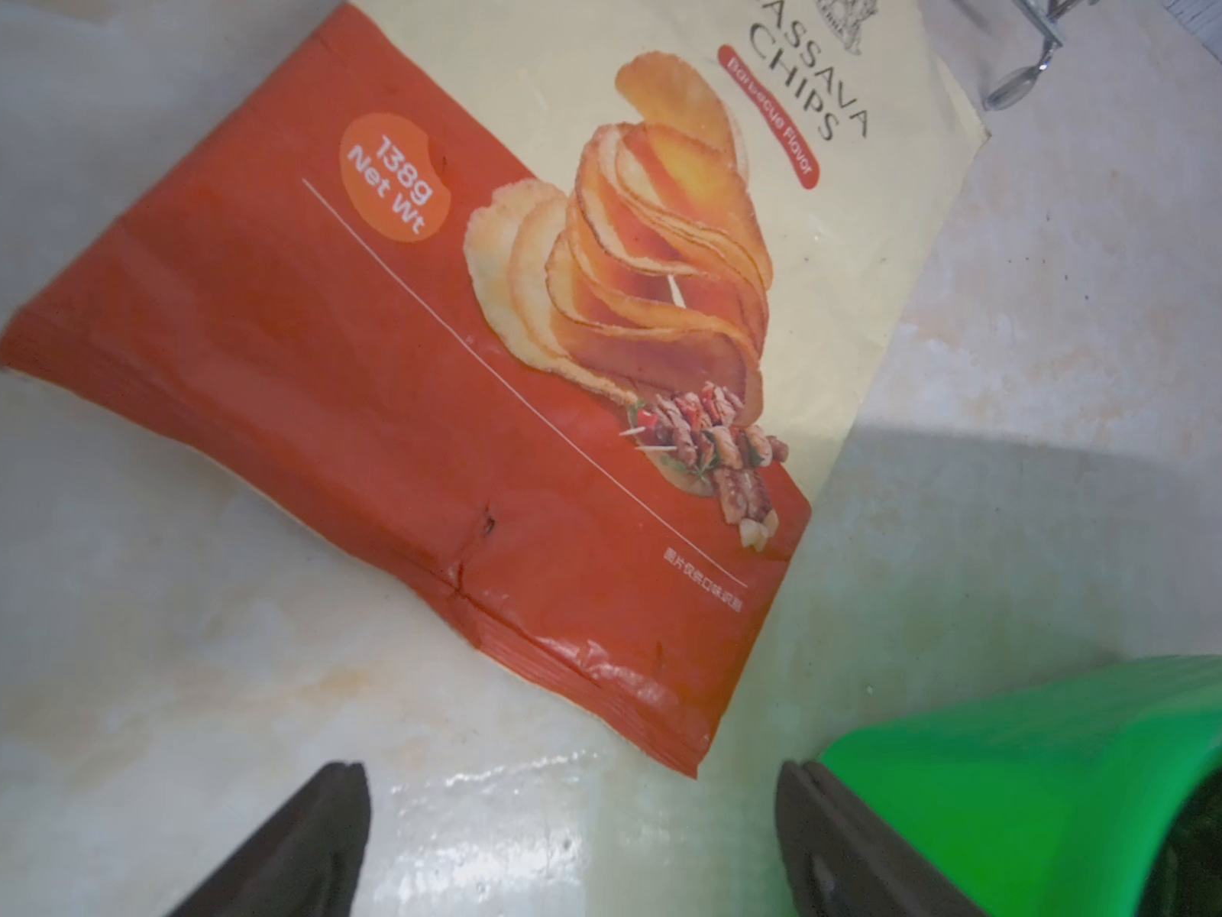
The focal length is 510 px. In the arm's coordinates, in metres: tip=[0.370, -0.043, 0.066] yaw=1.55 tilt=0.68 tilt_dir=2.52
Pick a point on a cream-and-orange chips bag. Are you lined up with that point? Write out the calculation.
Cream-and-orange chips bag: at (506, 294)
Spot straight below the gripper: (483, 695)
Offset right in the picture ≈ 0.000 m
Offset up in the picture ≈ 0.098 m
Picture right, in the arm's axes = (cos(yaw), sin(yaw)) = (cos(1.55), sin(1.55)) = (0.021, 1.000)
Picture up, in the arm's axes = (-sin(yaw), cos(yaw)) = (-1.000, 0.021)
Move = offset right * picture right + offset up * picture up = 0.000 * (0.021, 1.000) + 0.098 * (-1.000, 0.021) = (-0.098, 0.002) m
Goal = tip + move = (0.370, -0.043) + (-0.098, 0.002) = (0.272, -0.041) m
Length of the move = sqrt((-0.098)^2 + 0.002^2) = 0.098 m
Lined up (within 0.02 m)? 0.098 >= 0.02, so no
